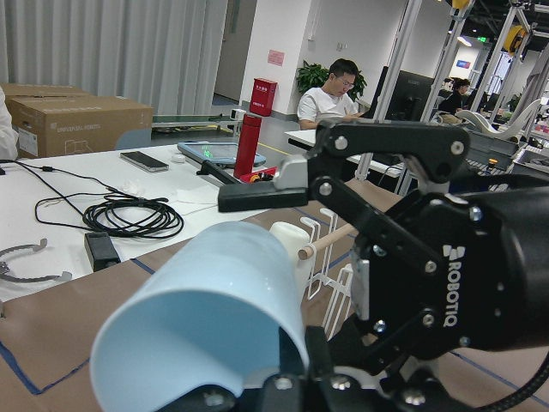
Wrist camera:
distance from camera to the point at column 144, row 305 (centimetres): 16.0
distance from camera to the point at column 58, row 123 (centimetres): 258.3
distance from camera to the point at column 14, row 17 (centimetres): 292.7
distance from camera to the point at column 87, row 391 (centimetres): 44.1
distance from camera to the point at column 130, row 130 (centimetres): 314.6
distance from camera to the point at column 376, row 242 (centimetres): 16.8
